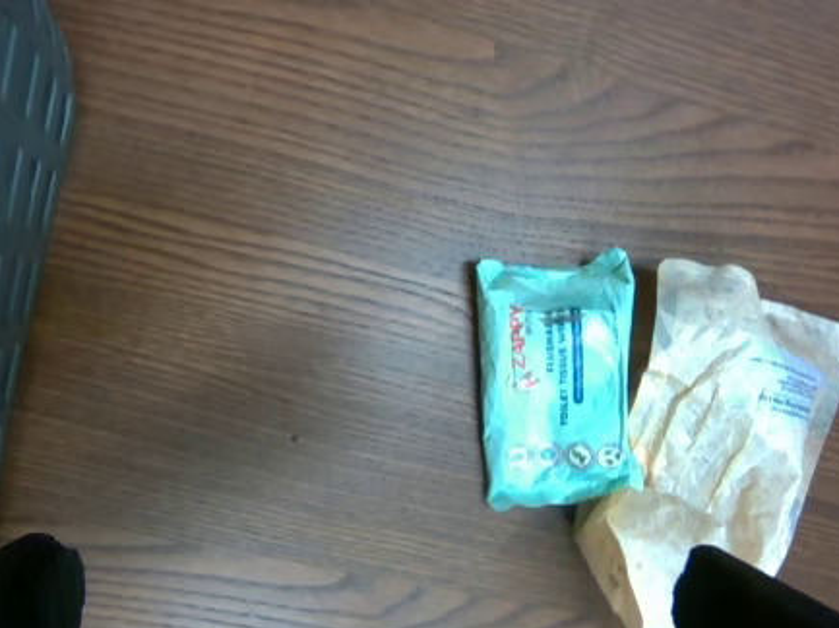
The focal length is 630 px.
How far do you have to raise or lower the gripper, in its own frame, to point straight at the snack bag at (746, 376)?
Go 7.0 centimetres down.
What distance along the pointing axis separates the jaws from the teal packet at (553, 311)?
21.5 centimetres ahead.
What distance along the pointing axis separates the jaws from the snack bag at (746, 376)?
19.3 centimetres ahead.
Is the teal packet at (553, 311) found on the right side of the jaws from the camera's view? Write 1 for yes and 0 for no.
1
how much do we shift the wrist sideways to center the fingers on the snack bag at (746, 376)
About 17.9 centimetres right.
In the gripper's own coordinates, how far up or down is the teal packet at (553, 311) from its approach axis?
Move the gripper 4.6 centimetres down.
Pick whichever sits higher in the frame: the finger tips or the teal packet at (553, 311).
In the frame, the teal packet at (553, 311) appears higher than the finger tips.
